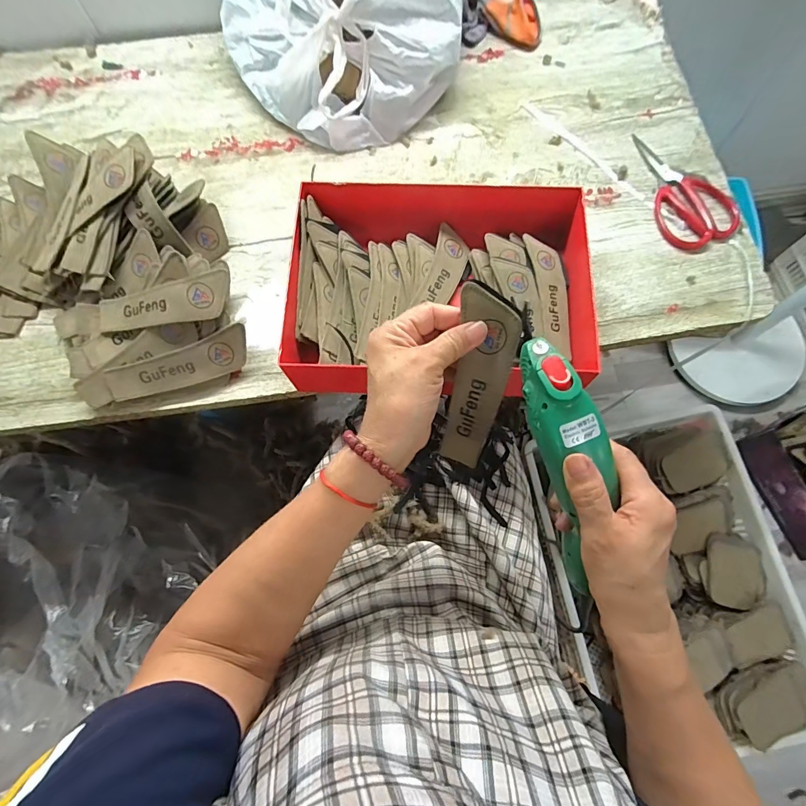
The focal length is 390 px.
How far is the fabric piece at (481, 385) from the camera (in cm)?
31.0
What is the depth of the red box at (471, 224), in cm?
44.9
